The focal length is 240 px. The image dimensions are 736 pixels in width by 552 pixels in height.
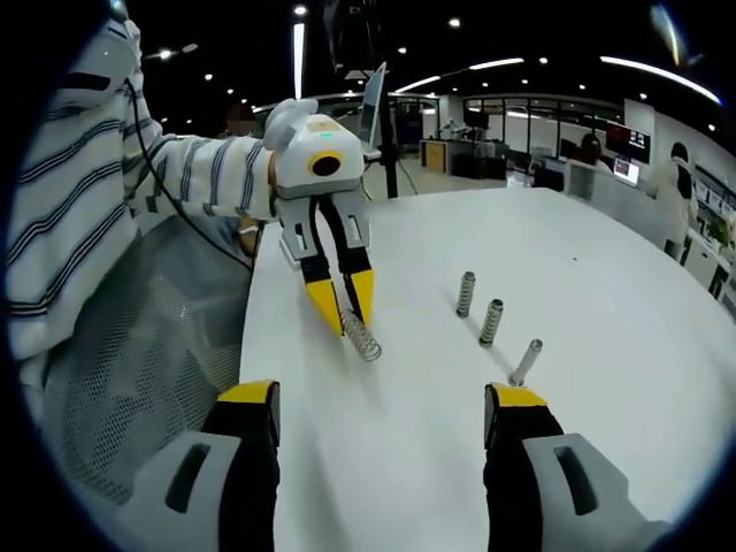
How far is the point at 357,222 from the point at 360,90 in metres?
6.688

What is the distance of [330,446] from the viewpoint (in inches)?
6.53

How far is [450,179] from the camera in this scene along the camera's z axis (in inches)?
159.09

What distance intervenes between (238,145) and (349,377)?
0.991 feet

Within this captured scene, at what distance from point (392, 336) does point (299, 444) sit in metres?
0.153

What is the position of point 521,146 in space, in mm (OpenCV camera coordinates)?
(3411, -3169, 4414)

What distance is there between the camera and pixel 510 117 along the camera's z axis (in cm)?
423.7

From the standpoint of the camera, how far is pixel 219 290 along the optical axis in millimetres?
318

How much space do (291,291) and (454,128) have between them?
5.474 metres

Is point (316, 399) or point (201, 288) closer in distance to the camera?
point (316, 399)

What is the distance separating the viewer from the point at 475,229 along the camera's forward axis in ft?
1.631

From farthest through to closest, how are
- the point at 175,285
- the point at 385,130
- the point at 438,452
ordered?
1. the point at 385,130
2. the point at 175,285
3. the point at 438,452

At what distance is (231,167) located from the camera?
0.775ft

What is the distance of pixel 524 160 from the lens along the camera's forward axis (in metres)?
3.894

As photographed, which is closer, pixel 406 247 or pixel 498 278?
pixel 498 278

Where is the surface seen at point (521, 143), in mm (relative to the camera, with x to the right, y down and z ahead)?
(3398, -3239, 4362)

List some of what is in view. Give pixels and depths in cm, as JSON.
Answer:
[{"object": "loose spring", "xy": [362, 334], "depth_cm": 18.5}]

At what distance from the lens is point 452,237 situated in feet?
1.528
